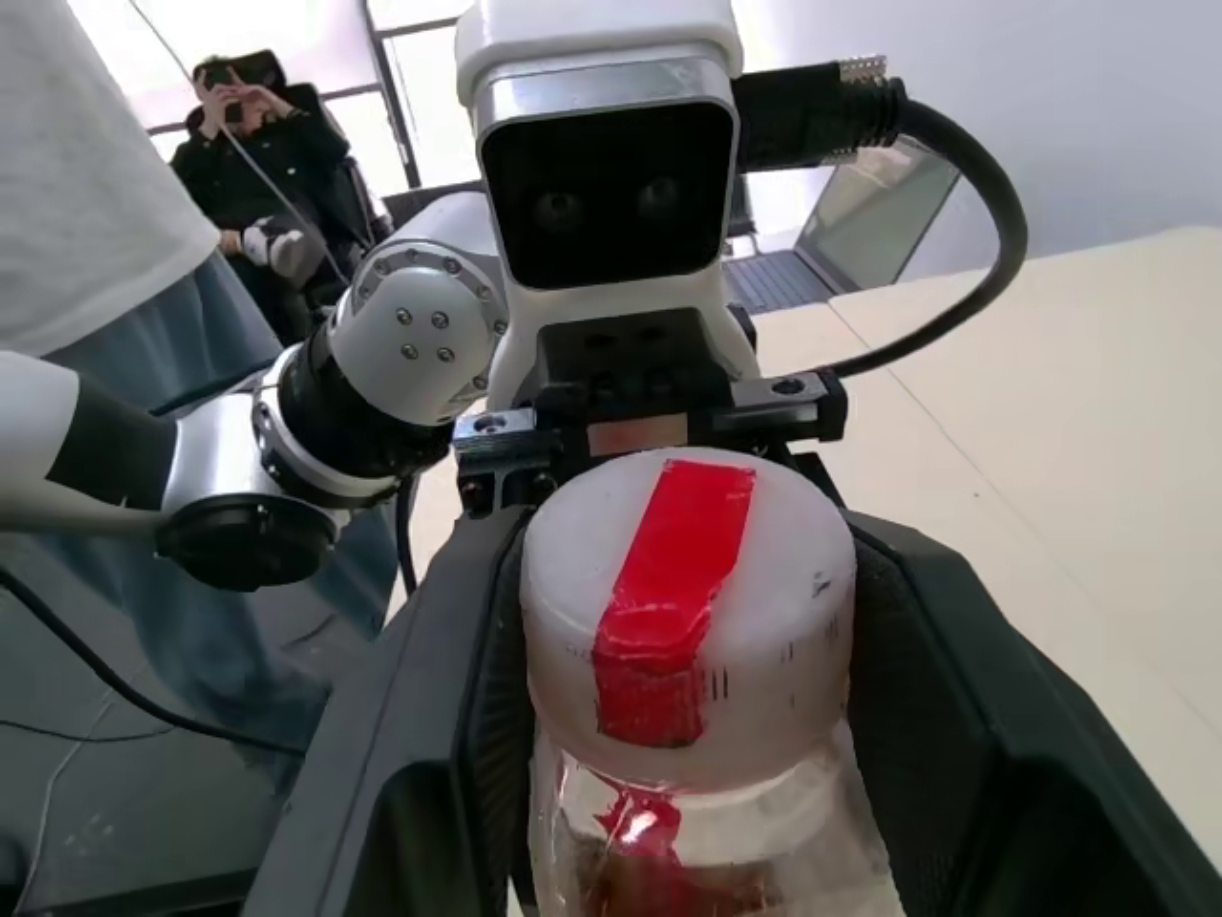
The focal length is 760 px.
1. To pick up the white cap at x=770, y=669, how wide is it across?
3.3cm
